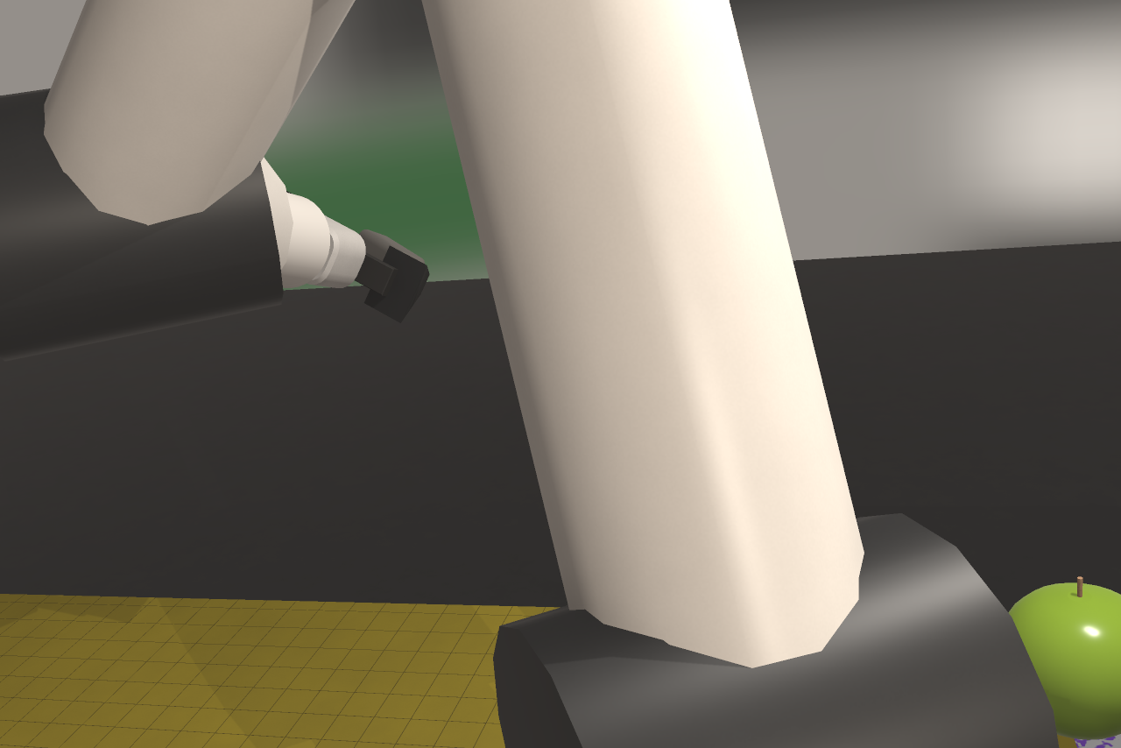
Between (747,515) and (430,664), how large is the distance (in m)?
0.499

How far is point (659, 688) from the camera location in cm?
27.6

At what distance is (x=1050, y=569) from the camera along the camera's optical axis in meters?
2.442

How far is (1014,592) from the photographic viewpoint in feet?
7.799

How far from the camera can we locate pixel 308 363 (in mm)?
4532

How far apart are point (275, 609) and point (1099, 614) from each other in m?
0.534

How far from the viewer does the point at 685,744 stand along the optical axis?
26.7 cm

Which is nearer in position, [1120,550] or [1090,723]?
[1090,723]

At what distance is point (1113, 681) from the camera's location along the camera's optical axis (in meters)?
0.562

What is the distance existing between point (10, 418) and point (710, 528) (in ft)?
14.934

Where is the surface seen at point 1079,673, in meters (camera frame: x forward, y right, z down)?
(0.565, 0.247, 0.143)

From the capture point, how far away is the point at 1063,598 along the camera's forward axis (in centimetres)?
59.0

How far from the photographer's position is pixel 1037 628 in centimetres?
58.3

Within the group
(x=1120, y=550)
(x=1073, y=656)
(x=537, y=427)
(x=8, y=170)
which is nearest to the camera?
(x=537, y=427)

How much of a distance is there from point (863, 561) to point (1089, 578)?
233.3 cm

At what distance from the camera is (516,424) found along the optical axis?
362.8 cm

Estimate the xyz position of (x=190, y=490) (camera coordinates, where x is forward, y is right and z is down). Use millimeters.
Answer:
(3454, -1078, 338)

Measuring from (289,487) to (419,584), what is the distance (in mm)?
808

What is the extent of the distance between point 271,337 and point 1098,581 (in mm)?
3493

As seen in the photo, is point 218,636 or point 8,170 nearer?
point 8,170

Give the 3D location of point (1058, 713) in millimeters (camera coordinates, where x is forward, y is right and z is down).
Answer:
(575, 241, 165)

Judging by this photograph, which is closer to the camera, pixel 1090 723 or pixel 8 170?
pixel 8 170

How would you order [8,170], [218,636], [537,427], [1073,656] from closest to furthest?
[537,427], [8,170], [1073,656], [218,636]
